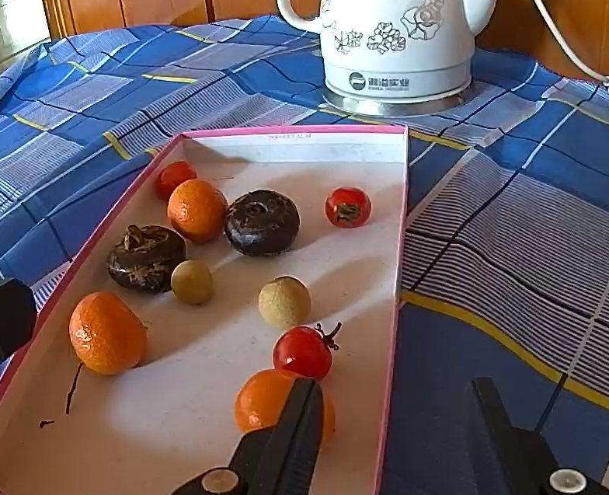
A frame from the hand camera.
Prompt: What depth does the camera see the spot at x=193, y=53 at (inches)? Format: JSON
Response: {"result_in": 27}

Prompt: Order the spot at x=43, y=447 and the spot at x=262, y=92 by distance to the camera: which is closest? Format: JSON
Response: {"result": "spot at x=43, y=447"}

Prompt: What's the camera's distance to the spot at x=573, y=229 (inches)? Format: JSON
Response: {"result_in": 11}

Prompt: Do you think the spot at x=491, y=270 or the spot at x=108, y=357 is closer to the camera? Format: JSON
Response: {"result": "spot at x=108, y=357"}

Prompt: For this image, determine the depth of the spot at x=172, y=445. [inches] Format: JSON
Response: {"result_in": 8}

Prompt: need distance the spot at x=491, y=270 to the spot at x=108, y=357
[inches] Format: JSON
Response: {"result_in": 8}

